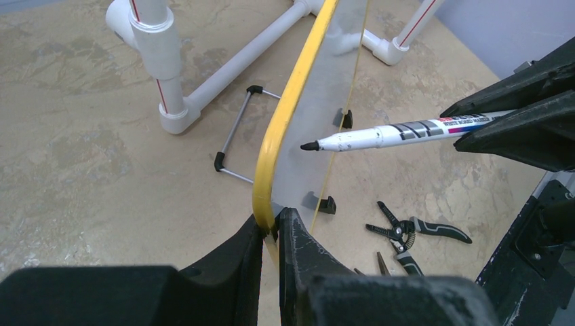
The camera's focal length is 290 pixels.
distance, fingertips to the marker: 3.0 inches.
